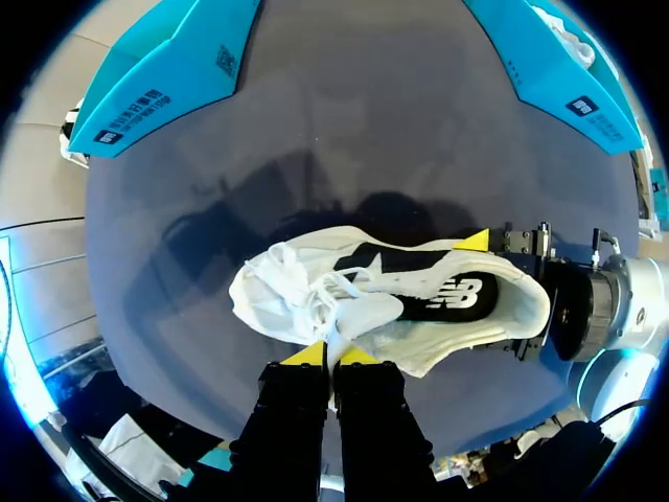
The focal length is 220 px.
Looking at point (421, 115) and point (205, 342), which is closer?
point (421, 115)

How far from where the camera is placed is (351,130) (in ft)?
0.70

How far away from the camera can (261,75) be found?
21.3 centimetres

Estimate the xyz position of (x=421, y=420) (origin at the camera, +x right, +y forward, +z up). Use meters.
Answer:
(0.139, 0.253, -0.256)

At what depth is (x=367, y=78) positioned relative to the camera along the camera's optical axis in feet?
0.66

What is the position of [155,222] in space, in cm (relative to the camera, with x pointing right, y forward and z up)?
(-28.0, 26.4, 5.4)

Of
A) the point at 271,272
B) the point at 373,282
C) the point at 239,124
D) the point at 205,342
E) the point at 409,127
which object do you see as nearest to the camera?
the point at 373,282

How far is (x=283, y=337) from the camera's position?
19.5cm

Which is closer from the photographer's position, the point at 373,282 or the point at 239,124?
the point at 373,282

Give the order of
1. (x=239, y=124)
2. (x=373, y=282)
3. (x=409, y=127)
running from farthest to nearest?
(x=239, y=124) → (x=409, y=127) → (x=373, y=282)

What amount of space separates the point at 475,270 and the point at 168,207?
37.8cm

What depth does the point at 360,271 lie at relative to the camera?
155 mm

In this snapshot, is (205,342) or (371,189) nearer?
(371,189)

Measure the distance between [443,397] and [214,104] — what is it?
534 millimetres

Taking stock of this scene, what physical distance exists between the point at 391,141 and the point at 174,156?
30.5cm

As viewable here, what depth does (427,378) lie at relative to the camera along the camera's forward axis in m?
0.24

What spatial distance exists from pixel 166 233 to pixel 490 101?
49.4 centimetres

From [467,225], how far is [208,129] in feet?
1.15

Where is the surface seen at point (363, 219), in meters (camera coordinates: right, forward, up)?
(0.032, 0.226, 0.039)

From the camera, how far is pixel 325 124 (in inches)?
8.48

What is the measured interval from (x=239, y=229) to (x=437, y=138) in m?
0.25

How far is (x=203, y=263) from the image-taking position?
25.9cm

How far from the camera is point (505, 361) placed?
22.4 centimetres
